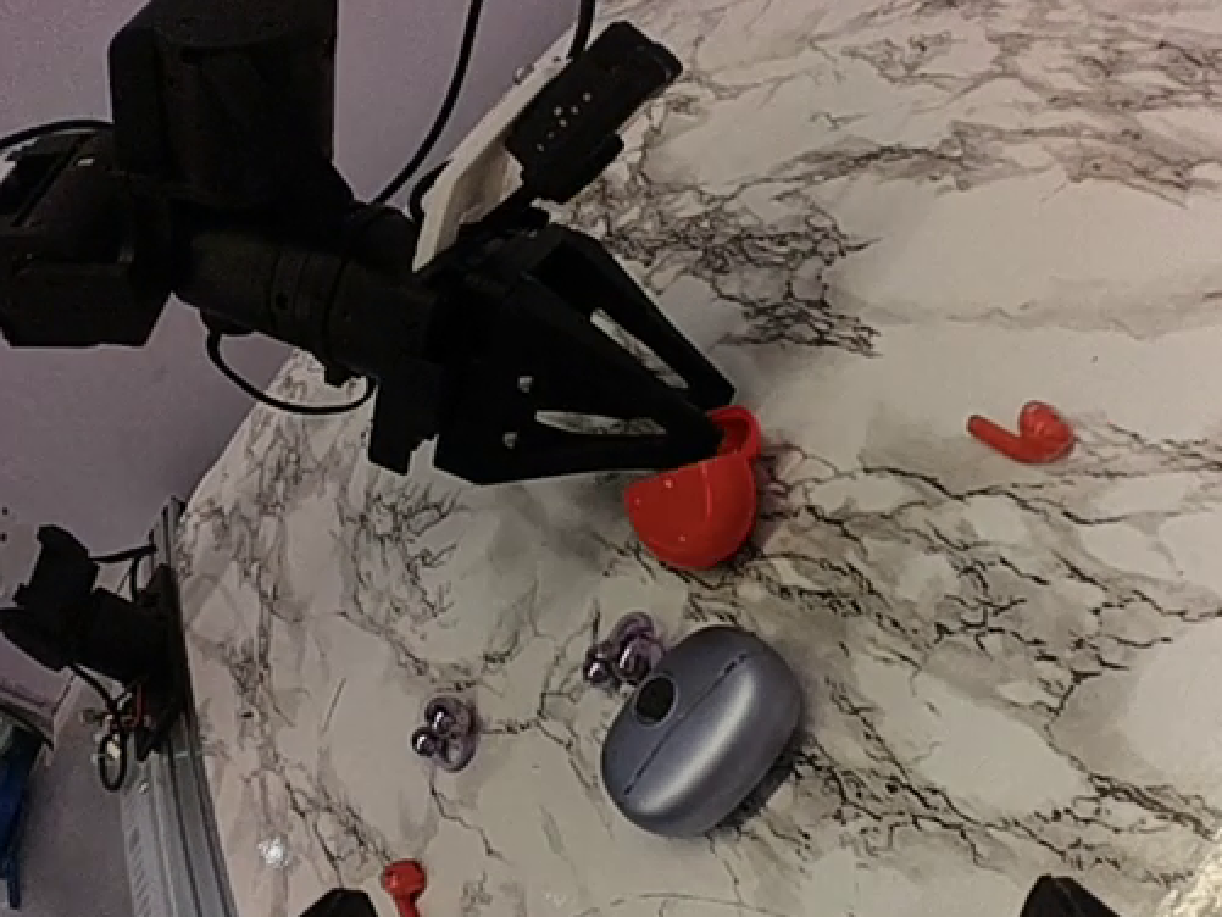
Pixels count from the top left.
Input: How long is the grey rounded case, as best you can tell?
Output: 61 millimetres
